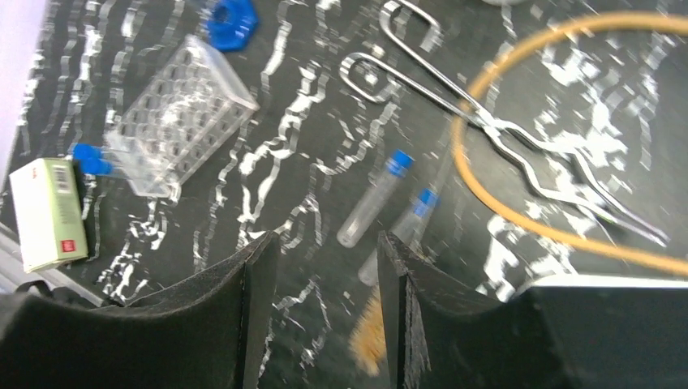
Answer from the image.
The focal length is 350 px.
how wide would u say the tube rack located at <181, 113> is
Answer in cm. Tell me briefly.
Just about 13.7 cm.

